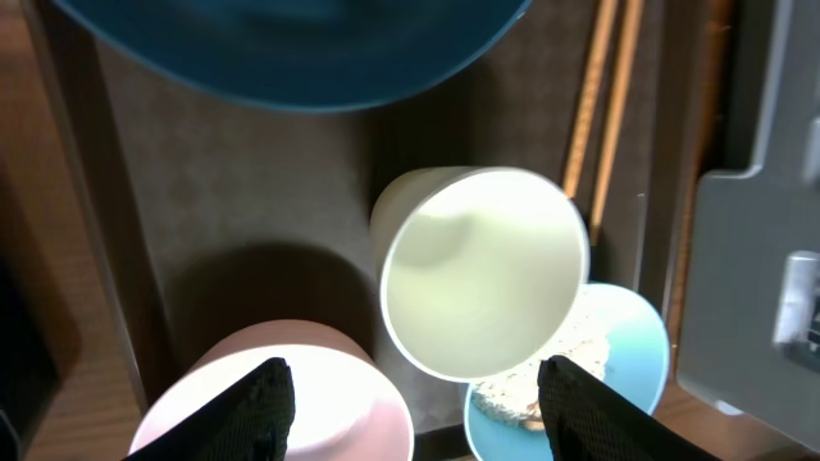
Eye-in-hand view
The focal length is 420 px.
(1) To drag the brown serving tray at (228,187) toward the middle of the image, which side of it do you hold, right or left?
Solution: right
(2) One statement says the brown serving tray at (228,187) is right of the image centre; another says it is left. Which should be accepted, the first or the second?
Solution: the second
